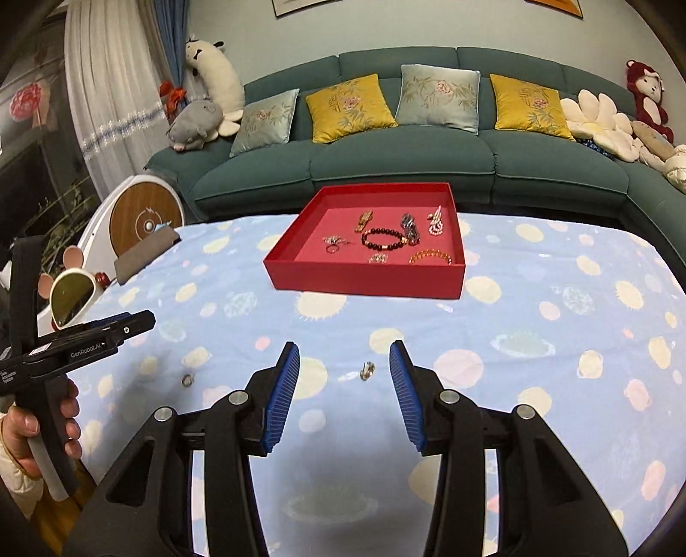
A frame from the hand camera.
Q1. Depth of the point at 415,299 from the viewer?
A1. ~0.293 meters

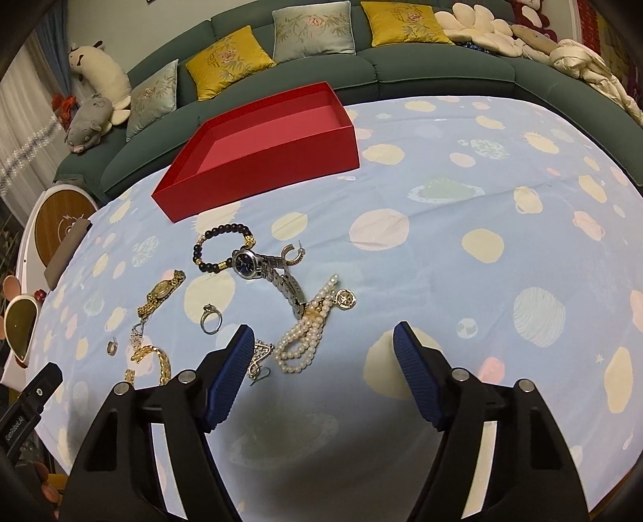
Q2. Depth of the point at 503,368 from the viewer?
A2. ~0.105 meters

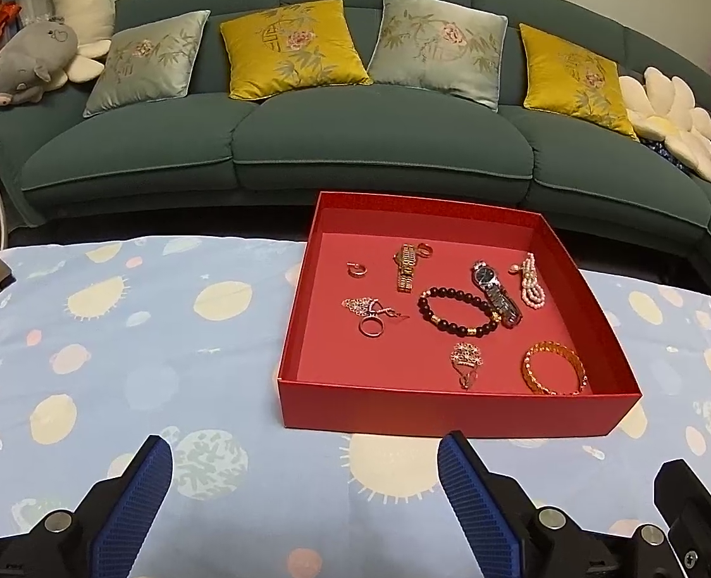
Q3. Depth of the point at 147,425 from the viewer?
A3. ~0.225 meters

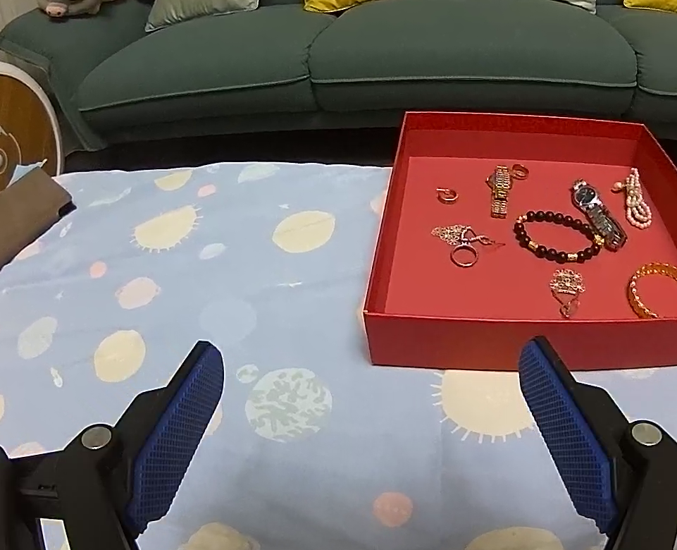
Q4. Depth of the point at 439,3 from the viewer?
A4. ~0.868 meters

